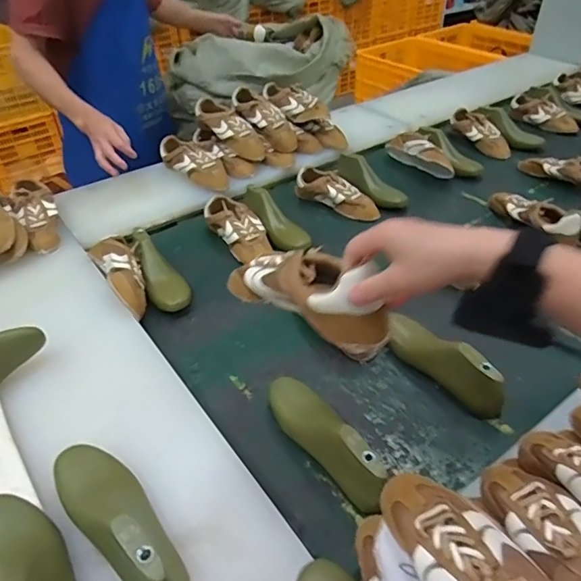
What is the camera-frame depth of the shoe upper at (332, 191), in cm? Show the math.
Edge pixels: (296, 178), (380, 213)
Real size across the view ≈ 22.0 cm
Size in the image = √((380 - 296)² + (213 - 178)²) = 91 px
Focal length ≈ 490 px
Depth = focal length · real size / size in the image = 490 · 22.0 / 91 = 118.5 cm
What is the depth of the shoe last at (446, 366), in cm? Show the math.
Edge pixels: (388, 318), (503, 404)
Real size across the view ≈ 22.7 cm
Size in the image = √((503 - 388)² + (404 - 318)²) = 144 px
Depth = focal length · real size / size in the image = 490 · 22.7 / 144 = 77.2 cm
